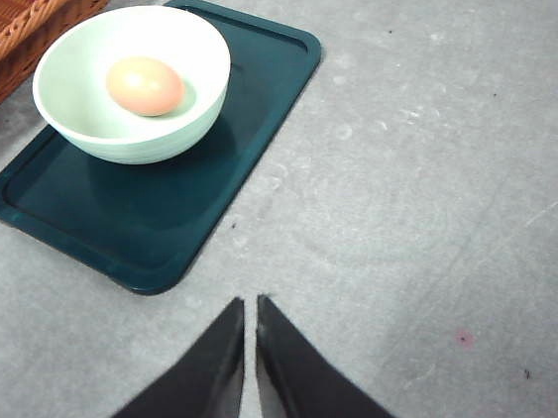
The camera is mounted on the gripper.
Estimate the bowl's real width, not how big it looks in the image. Give it in centimeters. Use a full sentence.
Answer: The real-world width of the bowl is close to 12.9 cm.
Before the grasp: does the egg at column 143, row 83 fit within a 14 cm grip aperture? (yes/no)
Answer: Yes
Could you estimate how far the tray at column 136, row 222 is from the camera? Give it in centimeters. Use a full sentence.
Answer: The image puts the tray at column 136, row 222 at a depth of 31.2 cm.
